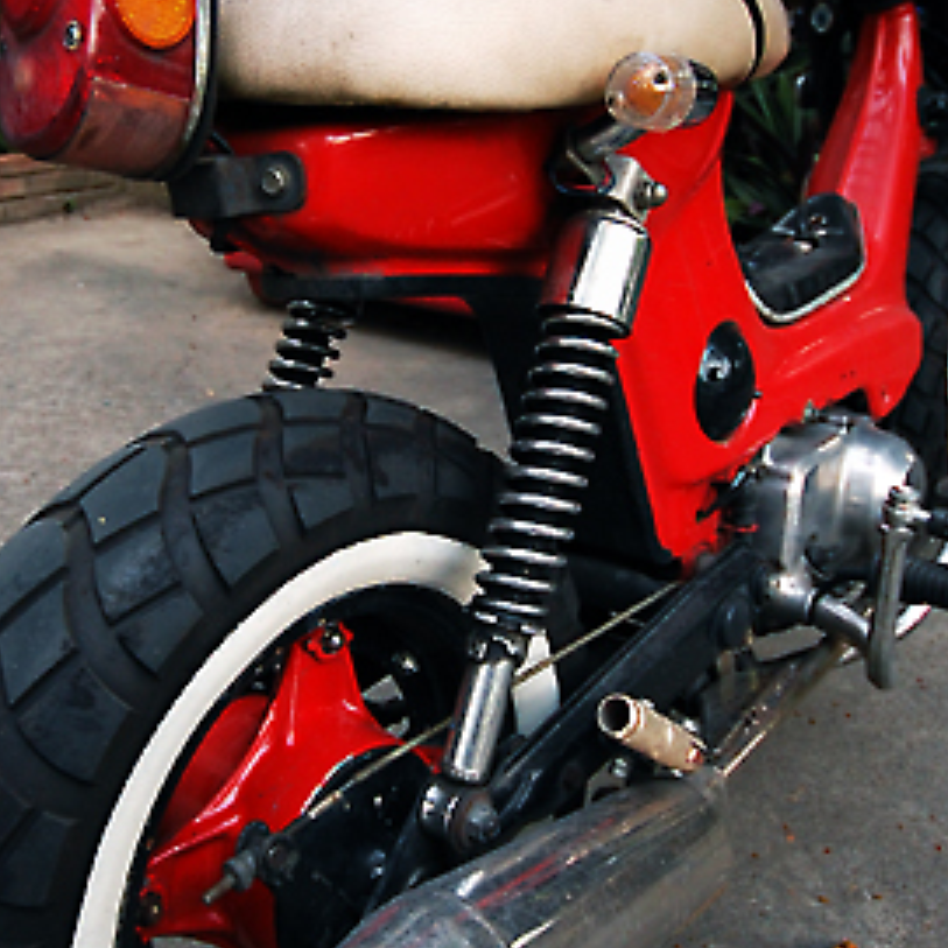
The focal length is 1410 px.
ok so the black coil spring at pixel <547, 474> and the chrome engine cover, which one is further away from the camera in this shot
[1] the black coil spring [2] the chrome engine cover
2
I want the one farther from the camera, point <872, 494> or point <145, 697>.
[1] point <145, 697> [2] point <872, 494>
2
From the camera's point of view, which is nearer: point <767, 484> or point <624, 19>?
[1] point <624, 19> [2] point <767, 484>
1
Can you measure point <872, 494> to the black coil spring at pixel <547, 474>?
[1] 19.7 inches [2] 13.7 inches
2
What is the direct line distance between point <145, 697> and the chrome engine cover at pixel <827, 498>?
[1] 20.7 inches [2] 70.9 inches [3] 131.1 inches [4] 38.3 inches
1
